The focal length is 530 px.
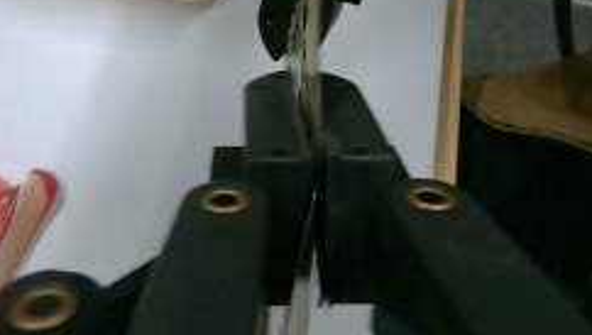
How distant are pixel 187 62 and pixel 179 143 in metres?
0.05

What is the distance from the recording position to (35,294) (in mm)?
59

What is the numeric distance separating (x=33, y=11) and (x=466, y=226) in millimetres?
321

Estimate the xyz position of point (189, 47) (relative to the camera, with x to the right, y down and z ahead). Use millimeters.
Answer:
(-63, -71, 307)

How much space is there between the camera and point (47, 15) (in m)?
0.31

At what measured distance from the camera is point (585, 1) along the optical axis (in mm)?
1291

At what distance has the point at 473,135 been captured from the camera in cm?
38.1

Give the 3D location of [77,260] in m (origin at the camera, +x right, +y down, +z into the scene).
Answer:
(-0.103, 0.044, 0.244)

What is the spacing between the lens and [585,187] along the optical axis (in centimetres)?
32.2

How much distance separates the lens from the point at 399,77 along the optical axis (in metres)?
0.31

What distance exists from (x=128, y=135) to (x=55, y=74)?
62 millimetres

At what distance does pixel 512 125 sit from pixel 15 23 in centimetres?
32.6

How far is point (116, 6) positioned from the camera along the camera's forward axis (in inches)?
12.54

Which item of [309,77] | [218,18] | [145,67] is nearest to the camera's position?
[309,77]

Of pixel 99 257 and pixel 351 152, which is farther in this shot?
pixel 99 257

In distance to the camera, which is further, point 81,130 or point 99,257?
point 81,130

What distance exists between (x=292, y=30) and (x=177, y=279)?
76mm

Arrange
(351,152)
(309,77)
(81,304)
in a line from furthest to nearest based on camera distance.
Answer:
(309,77)
(351,152)
(81,304)

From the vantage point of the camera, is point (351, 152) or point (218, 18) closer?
point (351, 152)

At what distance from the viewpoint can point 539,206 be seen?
0.34 m

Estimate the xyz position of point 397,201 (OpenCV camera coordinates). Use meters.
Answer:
(0.014, 0.005, 0.076)

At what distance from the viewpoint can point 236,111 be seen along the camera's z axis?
289 mm
